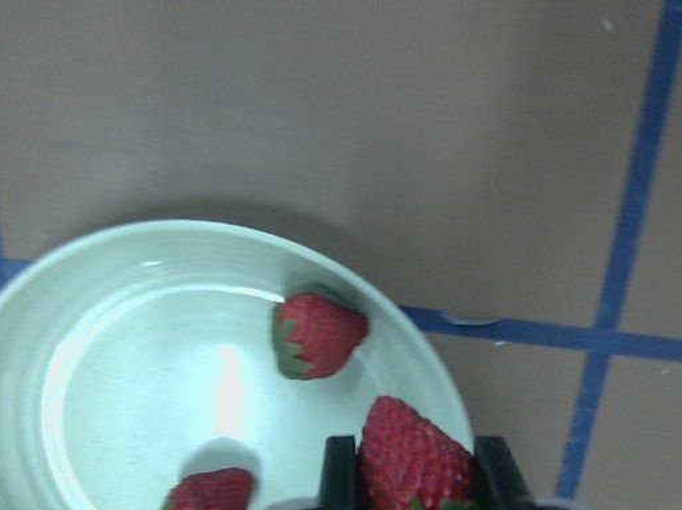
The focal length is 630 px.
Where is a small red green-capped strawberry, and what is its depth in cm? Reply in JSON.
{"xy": [318, 331], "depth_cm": 21.4}
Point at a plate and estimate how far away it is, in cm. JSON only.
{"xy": [118, 358], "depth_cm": 24.4}
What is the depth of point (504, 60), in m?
0.215
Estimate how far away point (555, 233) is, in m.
0.234
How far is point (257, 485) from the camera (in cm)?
26.4
